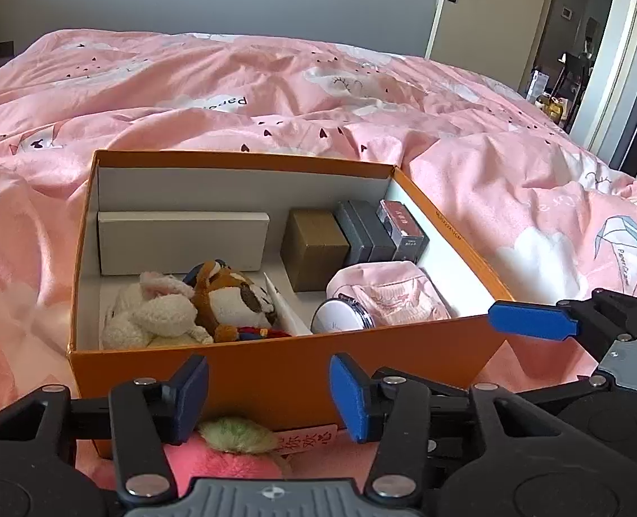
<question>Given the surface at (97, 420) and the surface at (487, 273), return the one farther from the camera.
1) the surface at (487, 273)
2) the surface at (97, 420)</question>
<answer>1) the surface at (487, 273)</answer>
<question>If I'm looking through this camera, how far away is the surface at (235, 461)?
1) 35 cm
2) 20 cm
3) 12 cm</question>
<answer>2) 20 cm</answer>
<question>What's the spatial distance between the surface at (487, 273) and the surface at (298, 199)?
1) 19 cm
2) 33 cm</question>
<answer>1) 19 cm</answer>
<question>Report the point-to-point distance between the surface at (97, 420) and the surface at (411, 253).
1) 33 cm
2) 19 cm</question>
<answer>1) 33 cm</answer>
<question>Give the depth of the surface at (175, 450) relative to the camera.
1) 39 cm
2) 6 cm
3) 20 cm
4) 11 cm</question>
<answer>3) 20 cm</answer>
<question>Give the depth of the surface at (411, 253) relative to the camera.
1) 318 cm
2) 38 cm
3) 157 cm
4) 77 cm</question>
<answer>2) 38 cm</answer>
